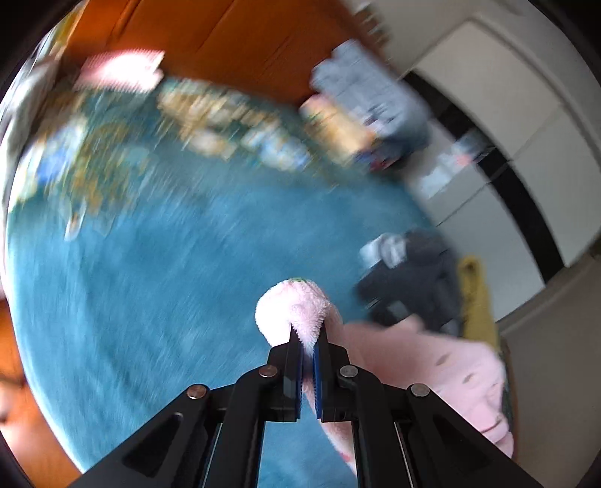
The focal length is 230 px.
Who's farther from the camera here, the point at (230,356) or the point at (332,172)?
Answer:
the point at (332,172)
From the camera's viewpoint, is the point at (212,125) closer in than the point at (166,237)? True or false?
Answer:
false
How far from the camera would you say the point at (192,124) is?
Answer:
about 37 centimeters
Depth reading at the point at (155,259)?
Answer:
about 19 centimeters
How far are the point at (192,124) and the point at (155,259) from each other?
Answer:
about 34 centimeters
